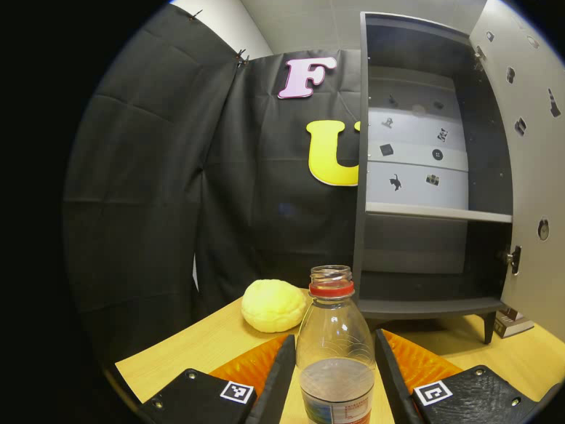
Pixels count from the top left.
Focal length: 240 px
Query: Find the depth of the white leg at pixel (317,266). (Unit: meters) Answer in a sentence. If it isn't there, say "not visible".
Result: not visible
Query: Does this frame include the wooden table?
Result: Yes
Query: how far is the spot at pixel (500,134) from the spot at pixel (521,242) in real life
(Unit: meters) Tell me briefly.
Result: About 0.313 m.
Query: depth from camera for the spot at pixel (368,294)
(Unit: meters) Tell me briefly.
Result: Roughly 0.439 m from the viewpoint.
